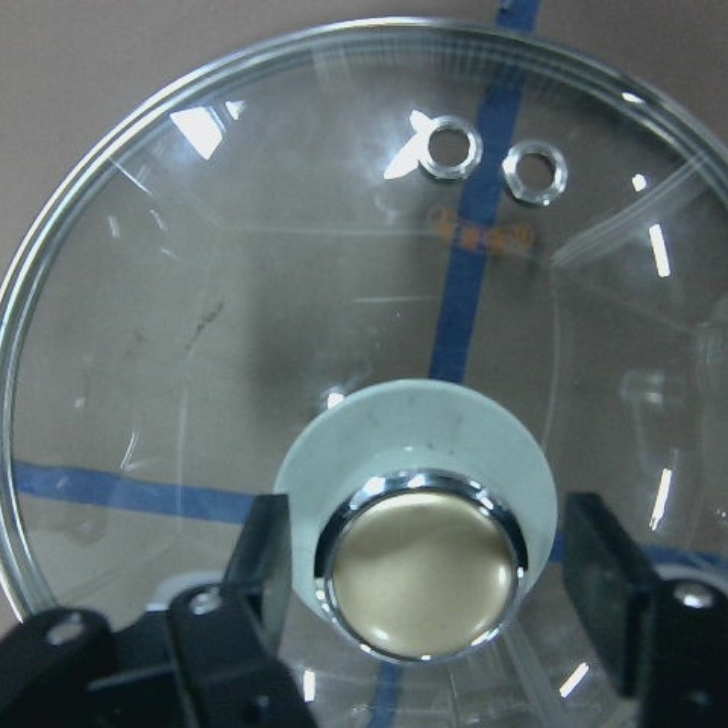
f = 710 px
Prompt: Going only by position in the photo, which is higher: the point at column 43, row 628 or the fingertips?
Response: the fingertips

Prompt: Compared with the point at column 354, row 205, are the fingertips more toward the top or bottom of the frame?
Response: bottom

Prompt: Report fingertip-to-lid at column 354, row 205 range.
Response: 0.090 m

